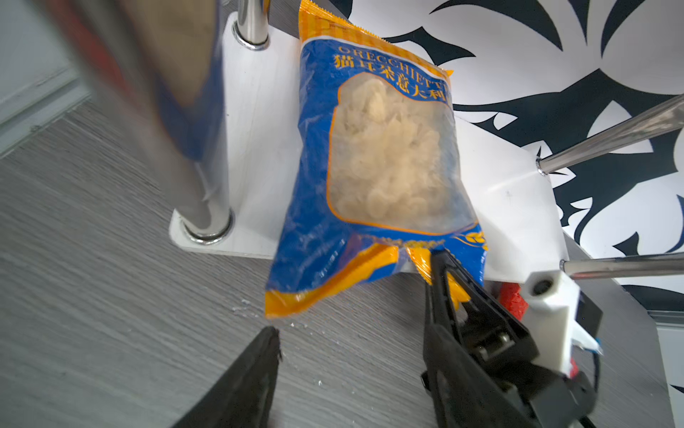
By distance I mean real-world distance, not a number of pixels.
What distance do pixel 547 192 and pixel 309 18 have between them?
422mm

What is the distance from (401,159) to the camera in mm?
196

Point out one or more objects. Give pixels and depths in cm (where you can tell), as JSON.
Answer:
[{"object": "shiny shelf post", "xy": [207, 207]}, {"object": "blue-orange short-pasta bag", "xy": [378, 166], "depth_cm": 18.4}]

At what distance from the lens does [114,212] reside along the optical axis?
0.188 meters

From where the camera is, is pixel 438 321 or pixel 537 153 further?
pixel 537 153

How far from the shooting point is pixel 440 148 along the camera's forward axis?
22.1 cm

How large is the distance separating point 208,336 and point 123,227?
0.345 ft

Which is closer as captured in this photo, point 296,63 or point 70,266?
point 70,266

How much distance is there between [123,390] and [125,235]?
0.101 meters

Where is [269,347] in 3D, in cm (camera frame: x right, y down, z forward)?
(-2.8, 4.7, 8.5)

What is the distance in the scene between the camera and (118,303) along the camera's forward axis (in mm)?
174

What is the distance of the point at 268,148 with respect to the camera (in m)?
0.190

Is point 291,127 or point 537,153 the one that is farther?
point 537,153

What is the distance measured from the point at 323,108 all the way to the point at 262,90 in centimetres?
6.0

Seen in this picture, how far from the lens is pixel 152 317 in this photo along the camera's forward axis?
0.181 metres

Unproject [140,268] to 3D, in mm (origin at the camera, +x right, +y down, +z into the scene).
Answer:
(-162, 46, 185)

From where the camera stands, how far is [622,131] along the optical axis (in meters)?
0.266

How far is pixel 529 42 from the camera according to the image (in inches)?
13.37
